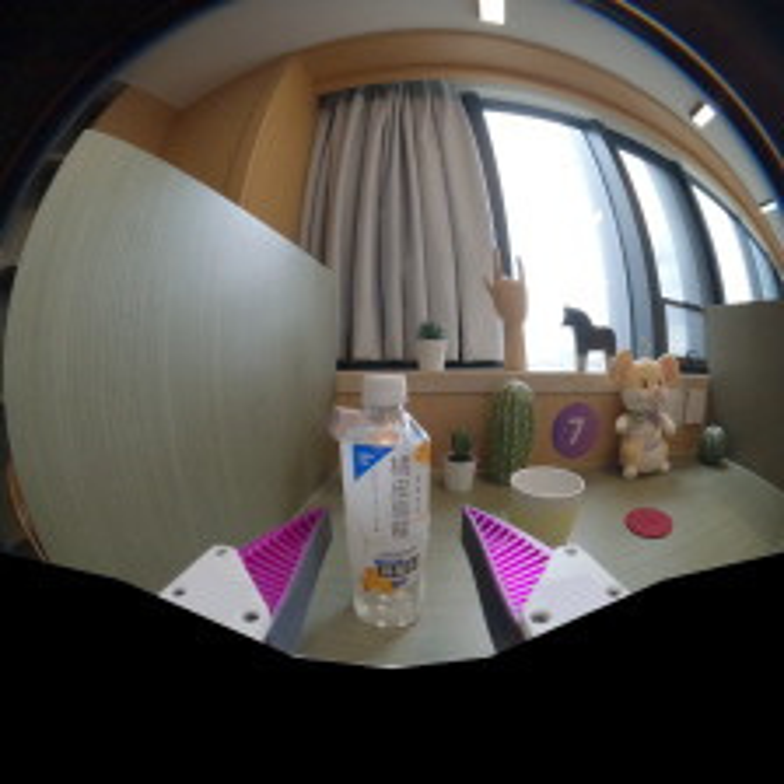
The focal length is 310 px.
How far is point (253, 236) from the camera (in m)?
0.294
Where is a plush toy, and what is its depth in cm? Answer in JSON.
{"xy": [642, 386], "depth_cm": 44.1}
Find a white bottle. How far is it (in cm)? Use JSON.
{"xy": [386, 456], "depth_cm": 18.4}
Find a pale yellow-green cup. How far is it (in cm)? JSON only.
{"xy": [544, 498], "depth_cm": 27.9}
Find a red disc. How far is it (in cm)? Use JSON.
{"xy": [638, 519], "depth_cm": 30.3}
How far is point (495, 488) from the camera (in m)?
0.503
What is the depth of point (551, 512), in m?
0.277
